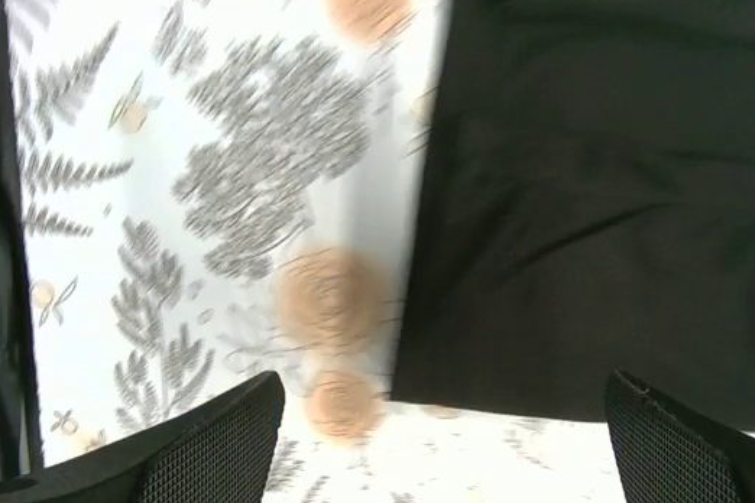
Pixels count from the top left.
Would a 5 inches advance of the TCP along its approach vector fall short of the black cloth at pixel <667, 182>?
no
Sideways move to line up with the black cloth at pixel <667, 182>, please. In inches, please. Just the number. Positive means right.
+3.2
